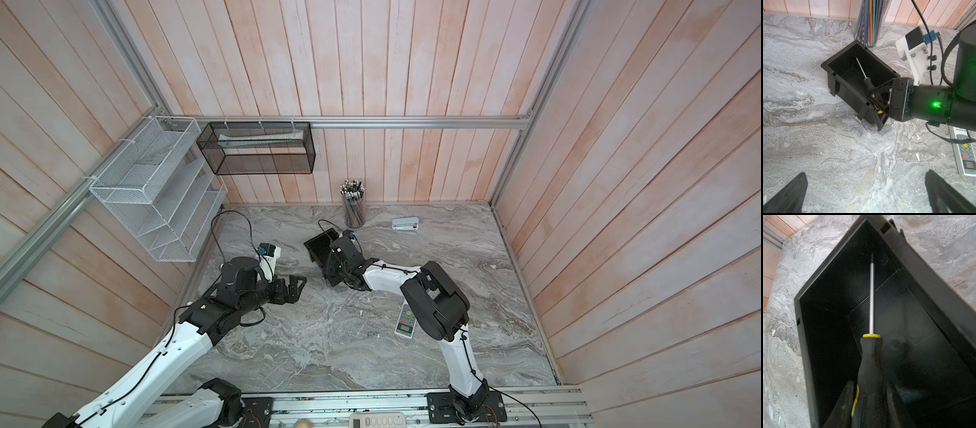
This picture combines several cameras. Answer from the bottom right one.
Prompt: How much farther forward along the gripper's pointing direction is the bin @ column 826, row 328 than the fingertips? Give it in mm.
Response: In the gripper's forward direction, the gap from the tips to the bin @ column 826, row 328 measures 57 millimetres.

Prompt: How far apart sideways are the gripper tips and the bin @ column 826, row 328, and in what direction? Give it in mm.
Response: The arm's lateral step to align the jaws with the bin @ column 826, row 328 is 47 millimetres to the left.

